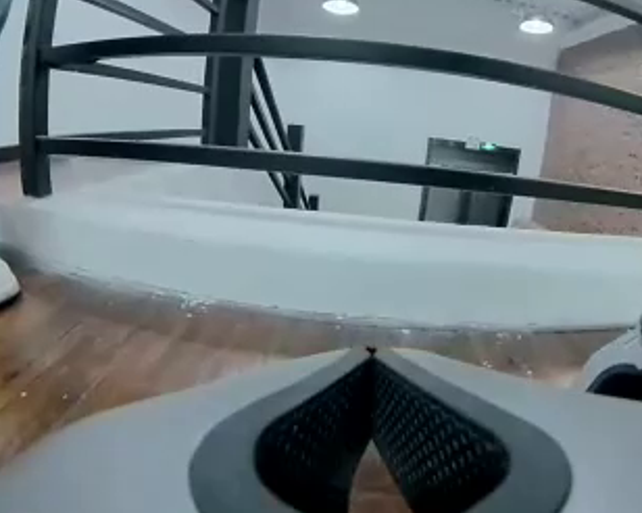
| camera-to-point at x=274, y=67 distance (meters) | 4.5 |
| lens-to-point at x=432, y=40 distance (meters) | 4.1 |
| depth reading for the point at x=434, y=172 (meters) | 0.4 |
